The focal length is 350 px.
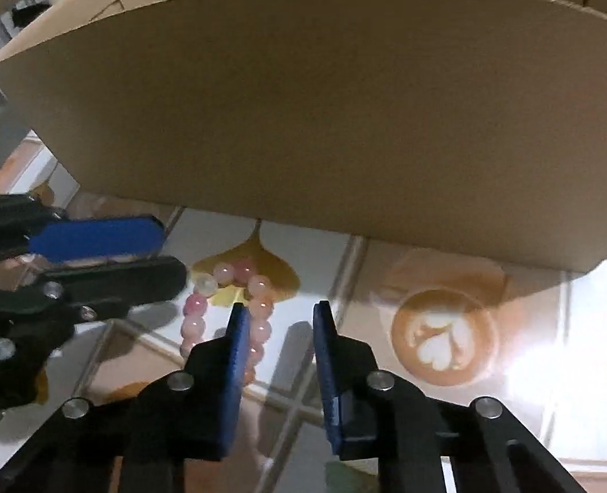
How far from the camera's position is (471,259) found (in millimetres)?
148

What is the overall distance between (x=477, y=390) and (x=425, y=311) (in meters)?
0.041

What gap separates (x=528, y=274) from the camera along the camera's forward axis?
0.452 ft

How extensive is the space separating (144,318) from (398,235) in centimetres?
12.8

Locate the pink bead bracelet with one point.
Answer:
[227,311]

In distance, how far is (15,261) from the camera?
0.195 m

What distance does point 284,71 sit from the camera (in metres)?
0.091

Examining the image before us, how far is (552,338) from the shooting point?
0.120 m

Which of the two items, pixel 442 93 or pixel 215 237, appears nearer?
pixel 442 93

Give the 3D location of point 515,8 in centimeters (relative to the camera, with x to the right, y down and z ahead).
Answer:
(4.6, -5.0, 5.2)

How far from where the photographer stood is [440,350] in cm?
13.1

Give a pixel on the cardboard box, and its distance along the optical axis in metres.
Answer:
[361, 110], 0.097 metres

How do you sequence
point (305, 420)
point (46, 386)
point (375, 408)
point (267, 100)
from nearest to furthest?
point (375, 408) < point (267, 100) < point (305, 420) < point (46, 386)

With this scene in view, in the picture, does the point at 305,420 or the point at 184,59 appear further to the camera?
the point at 305,420

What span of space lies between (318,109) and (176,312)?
0.114 meters

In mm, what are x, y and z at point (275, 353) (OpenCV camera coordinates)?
(-11, 45, 143)

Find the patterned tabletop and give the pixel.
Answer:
(590, 368)

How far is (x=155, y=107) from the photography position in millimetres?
121

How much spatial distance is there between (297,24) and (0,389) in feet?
0.450

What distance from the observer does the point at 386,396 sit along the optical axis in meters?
0.077
